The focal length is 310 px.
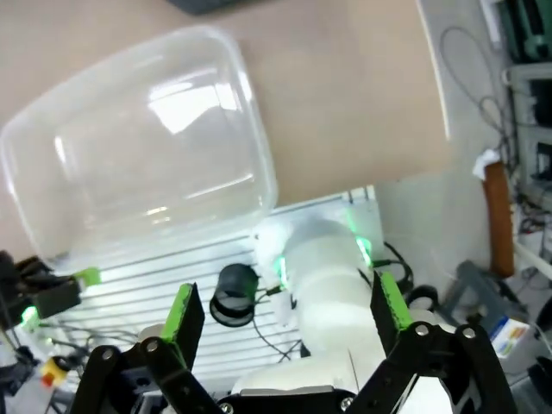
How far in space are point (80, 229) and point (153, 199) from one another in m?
0.143

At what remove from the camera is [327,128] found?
1.223 ft

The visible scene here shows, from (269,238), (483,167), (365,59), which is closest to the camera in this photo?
(365,59)

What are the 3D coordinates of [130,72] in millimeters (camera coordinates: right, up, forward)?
(-188, 181, 346)

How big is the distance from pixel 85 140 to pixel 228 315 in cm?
36.7

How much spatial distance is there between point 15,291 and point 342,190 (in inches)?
16.01

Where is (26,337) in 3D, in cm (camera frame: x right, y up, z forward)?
(-63.5, -31.6, 56.3)

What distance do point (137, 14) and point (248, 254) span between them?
446 mm

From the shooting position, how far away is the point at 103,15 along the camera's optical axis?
316 millimetres

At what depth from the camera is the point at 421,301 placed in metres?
1.474

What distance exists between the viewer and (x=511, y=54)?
0.990 meters

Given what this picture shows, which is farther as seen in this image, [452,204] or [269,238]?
[452,204]

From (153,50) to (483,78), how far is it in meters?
1.379

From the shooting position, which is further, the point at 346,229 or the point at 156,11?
the point at 346,229

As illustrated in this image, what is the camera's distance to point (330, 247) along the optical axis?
467mm

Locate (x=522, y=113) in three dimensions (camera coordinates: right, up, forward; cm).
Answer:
(110.9, 45.0, 104.4)

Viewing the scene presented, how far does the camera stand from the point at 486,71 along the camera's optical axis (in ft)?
3.536

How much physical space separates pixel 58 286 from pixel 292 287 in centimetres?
30.9

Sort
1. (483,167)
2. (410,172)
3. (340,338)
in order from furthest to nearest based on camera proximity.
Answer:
1. (483,167)
2. (410,172)
3. (340,338)

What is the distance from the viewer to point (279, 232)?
55.8 centimetres

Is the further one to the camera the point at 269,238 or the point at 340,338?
the point at 269,238

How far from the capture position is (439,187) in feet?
4.214

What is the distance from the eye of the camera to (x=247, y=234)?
572mm
